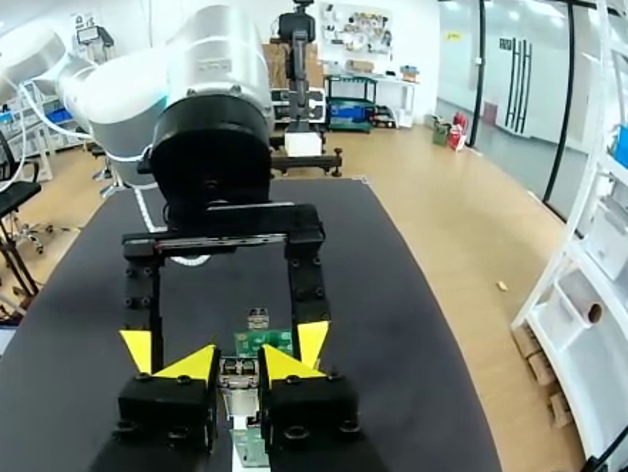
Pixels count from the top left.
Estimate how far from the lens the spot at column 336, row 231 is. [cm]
57.6 centimeters
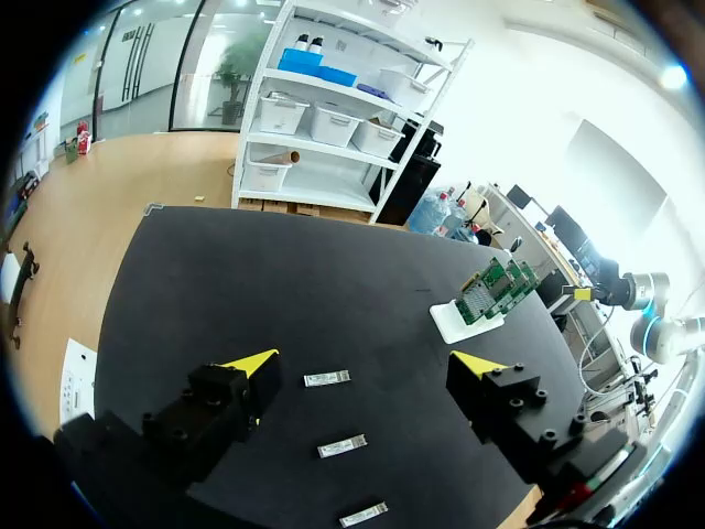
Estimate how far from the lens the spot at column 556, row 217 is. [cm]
207.2 centimeters
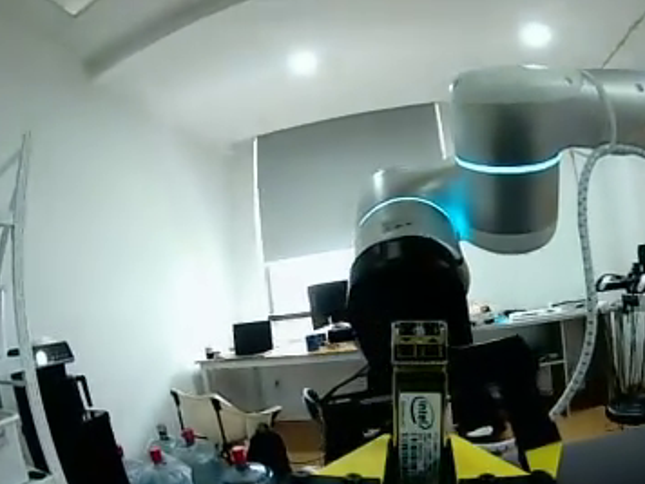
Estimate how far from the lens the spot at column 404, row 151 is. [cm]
298.2 centimeters
